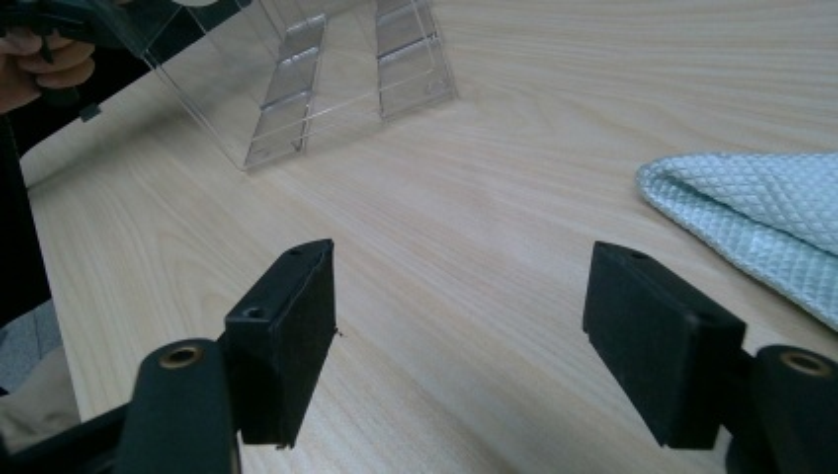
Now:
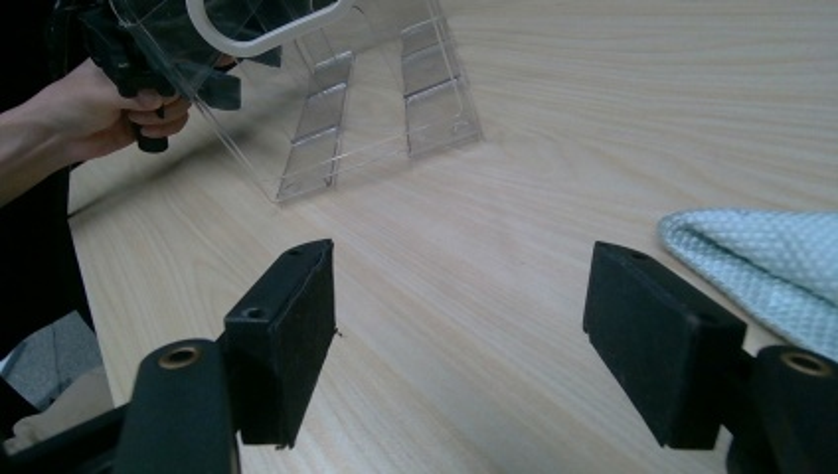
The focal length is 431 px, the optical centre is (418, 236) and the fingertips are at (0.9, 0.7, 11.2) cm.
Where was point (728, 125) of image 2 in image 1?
[710, 73]
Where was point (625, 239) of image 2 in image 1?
[603, 192]
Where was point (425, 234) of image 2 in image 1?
[397, 195]
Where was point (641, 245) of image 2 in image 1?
[619, 197]
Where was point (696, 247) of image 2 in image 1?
[675, 196]
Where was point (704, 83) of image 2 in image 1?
[687, 32]
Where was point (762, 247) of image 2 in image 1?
[742, 191]
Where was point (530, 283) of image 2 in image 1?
[505, 240]
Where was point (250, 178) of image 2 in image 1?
[215, 145]
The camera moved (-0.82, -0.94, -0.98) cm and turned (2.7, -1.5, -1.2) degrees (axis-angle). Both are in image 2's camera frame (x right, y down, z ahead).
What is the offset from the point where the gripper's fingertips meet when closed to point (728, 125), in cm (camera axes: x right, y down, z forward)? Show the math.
Match in image 1: (710, 73)
Lens distortion: small
Without the rotation = (710, 73) rotated by (-2.7, 1.5, 1.2) degrees = (725, 99)
Disparity in y = 99 - 125 = -26 px
Pixels from centre = 99 - 236 = -137 px
Depth = (focal length * move down - pixels from centre * move ahead) / disparity = (431 * (-0.94) - (-137) * (-0.98)) / (-26) = (-405.14 - 134.26) / (-26) = -539.4 / (-26) = 20.7 cm
Right of the camera = (x - centre x) * depth / focal length = (728 - 418) * 20.7 / 431 = 14.9 cm
Down from the camera = (y - centre y) * depth / focal length = (125 - 236) * 20.7 / 431 = -5.3 cm
Offset = (right, down, depth) - fingertips = (14.9, -5.3, 20.7) - (0.9, 0.7, 11.2) = (14.0, -6.0, 9.5) cm
If I closed now, would that point be between the fingertips? no
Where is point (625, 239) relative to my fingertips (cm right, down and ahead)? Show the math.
Match in image 1: (603, 192)
Lens distortion: small
Without the rotation = (603, 192) rotated by (-2.7, 1.5, 1.2) degrees = (617, 216)
Disparity in y = 216 - 239 = -23 px
Pixels from centre = 216 - 236 = -20 px
Depth = (focal length * move down - pixels from centre * move ahead) / disparity = (431 * (-0.94) - (-20) * (-0.98)) / (-23) = (-405.14 - 19.6) / (-23) = -424.74 / (-23) = 18.5 cm
Right of the camera = (x - centre x) * depth / focal length = (625 - 418) * 18.5 / 431 = 8.9 cm
Down from the camera = (y - centre y) * depth / focal length = (239 - 236) * 18.5 / 431 = 0.1 cm
Offset = (right, down, depth) - fingertips = (8.9, 0.1, 18.5) - (0.9, 0.7, 11.2) = (8.0, -0.6, 7.3) cm
If I closed now, would that point be between the fingertips? no
